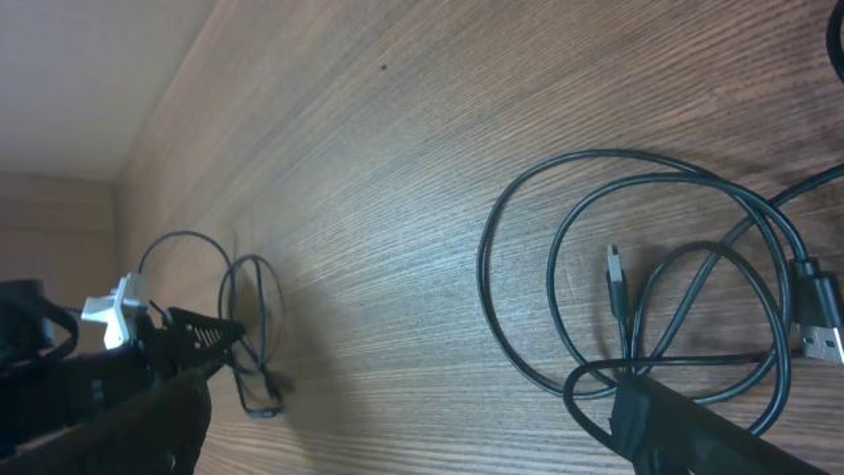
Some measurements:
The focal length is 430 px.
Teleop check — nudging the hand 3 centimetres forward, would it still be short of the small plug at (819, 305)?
yes
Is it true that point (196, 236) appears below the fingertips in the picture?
no
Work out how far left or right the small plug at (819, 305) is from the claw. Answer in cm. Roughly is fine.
13 centimetres to the right
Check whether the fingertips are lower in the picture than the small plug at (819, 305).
yes
